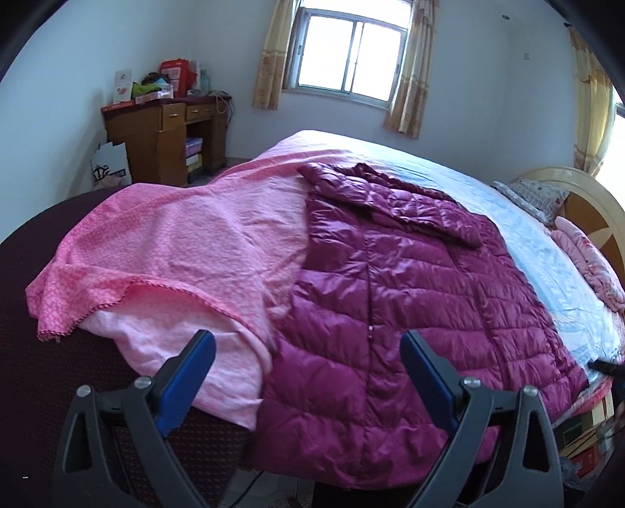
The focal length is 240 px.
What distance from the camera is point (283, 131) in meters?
2.007

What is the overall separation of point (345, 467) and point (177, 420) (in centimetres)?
12.8

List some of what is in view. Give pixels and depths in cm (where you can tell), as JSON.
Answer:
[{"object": "wooden headboard", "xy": [594, 202]}, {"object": "pink sheet", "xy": [188, 242], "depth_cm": 23.0}, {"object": "wooden desk", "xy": [163, 136], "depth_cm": 110.8}]

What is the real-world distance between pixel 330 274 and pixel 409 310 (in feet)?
0.296

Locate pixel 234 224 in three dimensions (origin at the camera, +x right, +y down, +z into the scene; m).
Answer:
(-0.084, -0.050, 0.271)

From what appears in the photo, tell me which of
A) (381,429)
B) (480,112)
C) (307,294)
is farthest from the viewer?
(480,112)

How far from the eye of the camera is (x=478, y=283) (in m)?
0.272

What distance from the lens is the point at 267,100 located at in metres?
1.729

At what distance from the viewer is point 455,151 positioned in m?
1.892

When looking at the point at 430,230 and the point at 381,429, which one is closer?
the point at 381,429

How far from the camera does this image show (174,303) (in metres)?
0.156

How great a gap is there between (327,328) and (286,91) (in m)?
2.311

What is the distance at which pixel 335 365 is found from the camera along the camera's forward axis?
17.4cm

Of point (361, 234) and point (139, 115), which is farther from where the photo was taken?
point (139, 115)

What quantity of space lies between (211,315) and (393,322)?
0.160 meters

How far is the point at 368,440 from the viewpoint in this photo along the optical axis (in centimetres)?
13.7

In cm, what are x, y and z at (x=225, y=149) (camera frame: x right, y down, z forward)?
(-80.5, -119.1, 211.8)

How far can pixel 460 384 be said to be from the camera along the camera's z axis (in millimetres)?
64
